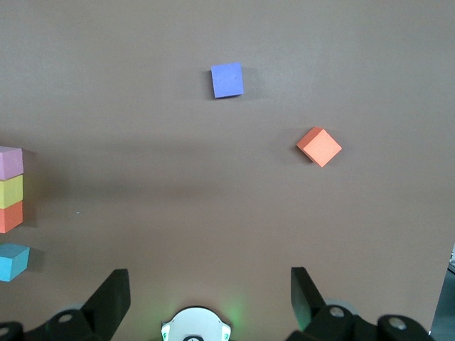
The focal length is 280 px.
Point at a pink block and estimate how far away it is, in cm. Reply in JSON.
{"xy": [11, 166], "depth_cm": 59.6}
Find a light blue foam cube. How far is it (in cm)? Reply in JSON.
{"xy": [13, 253], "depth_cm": 64.9}
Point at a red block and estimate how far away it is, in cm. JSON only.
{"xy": [11, 217], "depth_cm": 62.2}
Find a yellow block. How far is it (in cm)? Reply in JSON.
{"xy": [11, 190], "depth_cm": 60.7}
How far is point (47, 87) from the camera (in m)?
0.594
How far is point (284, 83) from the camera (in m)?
0.605
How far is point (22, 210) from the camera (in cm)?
66.1
